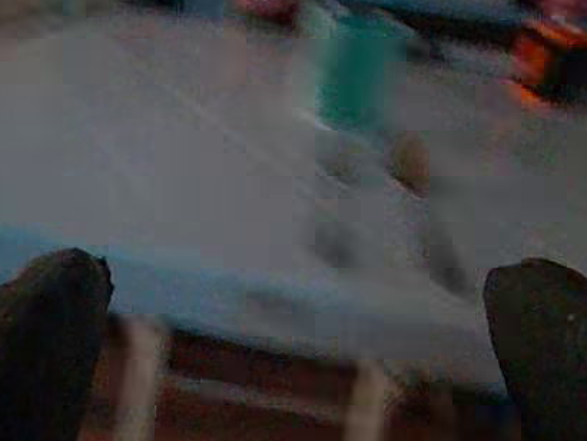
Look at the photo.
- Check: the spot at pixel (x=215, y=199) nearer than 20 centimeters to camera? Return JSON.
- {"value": false}
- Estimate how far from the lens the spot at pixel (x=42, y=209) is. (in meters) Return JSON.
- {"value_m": 0.309}
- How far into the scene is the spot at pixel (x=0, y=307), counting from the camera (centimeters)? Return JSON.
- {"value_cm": 7.1}
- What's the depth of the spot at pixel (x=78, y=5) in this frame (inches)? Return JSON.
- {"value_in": 32.5}
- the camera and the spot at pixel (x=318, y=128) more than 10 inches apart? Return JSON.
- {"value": true}
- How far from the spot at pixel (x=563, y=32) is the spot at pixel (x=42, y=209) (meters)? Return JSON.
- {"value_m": 0.674}
